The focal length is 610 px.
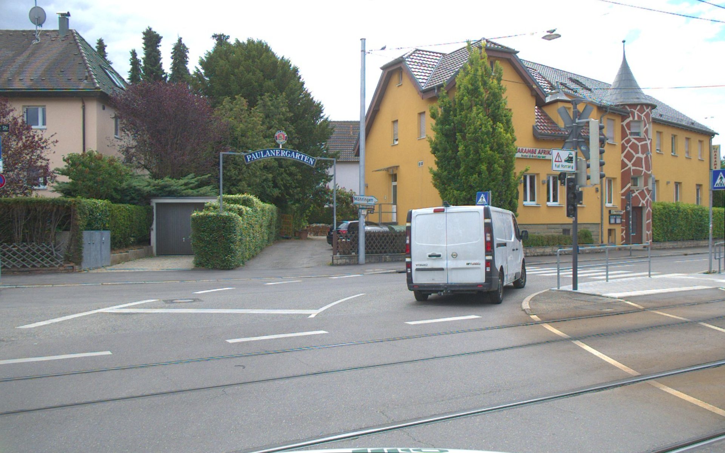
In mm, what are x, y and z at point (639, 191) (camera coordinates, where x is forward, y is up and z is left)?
(35617, 1753, -15803)

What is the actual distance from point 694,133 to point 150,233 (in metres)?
40.6

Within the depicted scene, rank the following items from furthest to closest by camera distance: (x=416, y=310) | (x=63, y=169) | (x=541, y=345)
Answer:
(x=63, y=169), (x=416, y=310), (x=541, y=345)

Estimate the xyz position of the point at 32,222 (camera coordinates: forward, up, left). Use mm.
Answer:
(19651, 25, 10828)

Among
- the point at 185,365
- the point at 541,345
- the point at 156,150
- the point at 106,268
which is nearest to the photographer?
the point at 185,365

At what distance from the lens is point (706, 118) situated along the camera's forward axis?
43048 millimetres

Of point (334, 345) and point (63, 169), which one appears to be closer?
point (334, 345)

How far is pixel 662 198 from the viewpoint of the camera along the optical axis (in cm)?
4302

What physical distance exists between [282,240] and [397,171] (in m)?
8.91

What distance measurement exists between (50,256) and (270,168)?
59.0ft

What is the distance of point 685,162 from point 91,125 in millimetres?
40495

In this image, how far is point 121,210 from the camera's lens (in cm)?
2329

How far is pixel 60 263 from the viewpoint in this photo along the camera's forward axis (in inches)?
764

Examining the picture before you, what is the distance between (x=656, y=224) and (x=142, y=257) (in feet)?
96.4

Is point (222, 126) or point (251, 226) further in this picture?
point (222, 126)

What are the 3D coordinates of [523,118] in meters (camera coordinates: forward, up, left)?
(31.62, 5.16, -8.02)

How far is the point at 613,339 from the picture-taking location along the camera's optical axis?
825 cm

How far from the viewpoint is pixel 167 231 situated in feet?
87.0

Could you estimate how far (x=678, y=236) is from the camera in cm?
3895

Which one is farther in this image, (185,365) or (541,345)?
(541,345)

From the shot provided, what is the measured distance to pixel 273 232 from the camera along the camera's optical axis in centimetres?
3533

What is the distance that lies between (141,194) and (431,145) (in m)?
12.9

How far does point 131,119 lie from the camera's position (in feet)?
96.6
